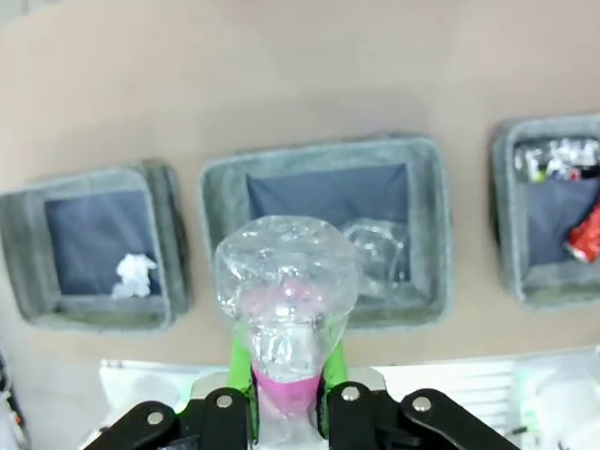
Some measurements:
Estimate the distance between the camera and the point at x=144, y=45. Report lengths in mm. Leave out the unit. 579
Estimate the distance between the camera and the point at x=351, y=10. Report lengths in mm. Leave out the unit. 530
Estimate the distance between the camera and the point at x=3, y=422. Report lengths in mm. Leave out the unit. 1948
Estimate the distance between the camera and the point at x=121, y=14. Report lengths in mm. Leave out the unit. 575
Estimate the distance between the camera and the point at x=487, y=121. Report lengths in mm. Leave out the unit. 530
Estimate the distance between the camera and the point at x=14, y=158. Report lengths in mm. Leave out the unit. 651
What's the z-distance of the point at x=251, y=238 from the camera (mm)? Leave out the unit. 133
